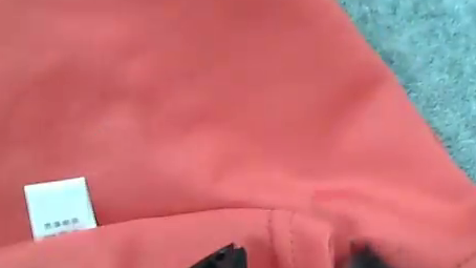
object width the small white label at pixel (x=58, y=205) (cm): 2
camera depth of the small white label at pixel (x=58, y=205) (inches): 6
